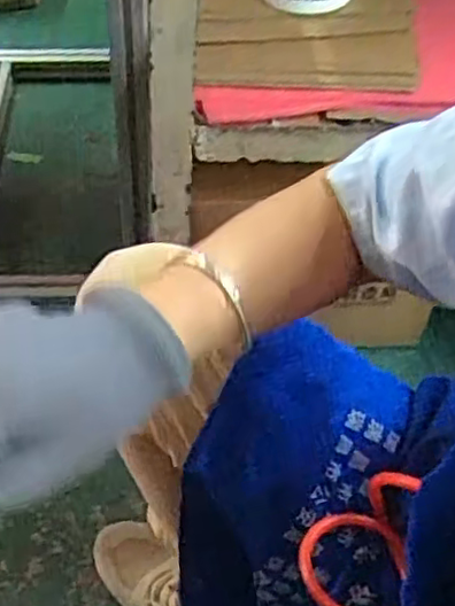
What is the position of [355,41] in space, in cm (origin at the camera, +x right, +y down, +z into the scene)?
(12.5, -25.6, 76.7)

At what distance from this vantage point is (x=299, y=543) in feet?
1.736

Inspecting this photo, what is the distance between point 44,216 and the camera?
123.5cm

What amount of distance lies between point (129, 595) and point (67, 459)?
20.19 inches

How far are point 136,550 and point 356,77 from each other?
529 millimetres

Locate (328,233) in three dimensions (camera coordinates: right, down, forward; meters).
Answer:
(0.055, -0.037, 0.416)

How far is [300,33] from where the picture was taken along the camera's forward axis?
0.768 metres

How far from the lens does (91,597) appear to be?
77.7 centimetres

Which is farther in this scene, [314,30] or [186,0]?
[314,30]

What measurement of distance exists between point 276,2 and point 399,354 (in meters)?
0.482

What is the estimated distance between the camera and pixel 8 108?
1330 mm

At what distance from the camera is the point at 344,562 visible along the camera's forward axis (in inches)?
20.87

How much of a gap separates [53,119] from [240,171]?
2.263ft

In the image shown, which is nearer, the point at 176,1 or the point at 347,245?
the point at 347,245

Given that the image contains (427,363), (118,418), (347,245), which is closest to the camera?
(118,418)

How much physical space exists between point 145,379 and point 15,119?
3.652ft

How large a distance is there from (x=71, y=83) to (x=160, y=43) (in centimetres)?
86.2

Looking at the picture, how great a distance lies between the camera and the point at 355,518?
0.520m

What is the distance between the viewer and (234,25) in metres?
0.773

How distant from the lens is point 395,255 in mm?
388

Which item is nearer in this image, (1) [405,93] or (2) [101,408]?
(2) [101,408]

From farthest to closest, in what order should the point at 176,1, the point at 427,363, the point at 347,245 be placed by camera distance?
the point at 427,363
the point at 176,1
the point at 347,245

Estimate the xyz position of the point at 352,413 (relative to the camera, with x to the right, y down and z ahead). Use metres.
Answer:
(0.088, 0.079, 0.529)
